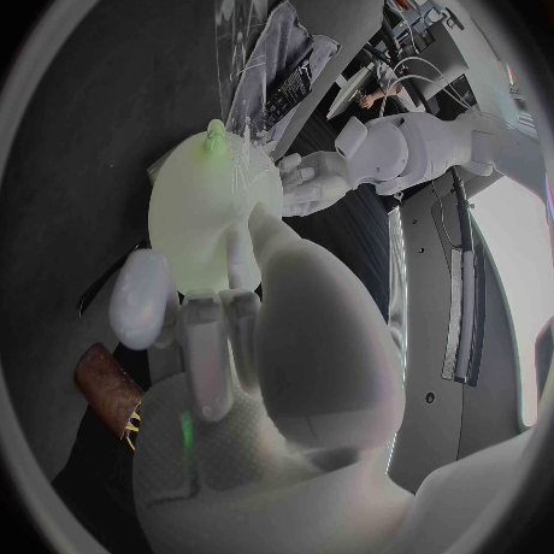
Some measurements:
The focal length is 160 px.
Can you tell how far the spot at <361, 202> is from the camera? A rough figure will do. Looks like 152 cm.
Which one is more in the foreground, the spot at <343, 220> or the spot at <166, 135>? The spot at <166, 135>.
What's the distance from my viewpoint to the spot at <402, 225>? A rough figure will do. The depth is 159 cm.
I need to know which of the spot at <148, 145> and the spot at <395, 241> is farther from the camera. The more distant is the spot at <395, 241>.
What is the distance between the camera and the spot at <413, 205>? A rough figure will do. It's roughly 158 cm from the lens.
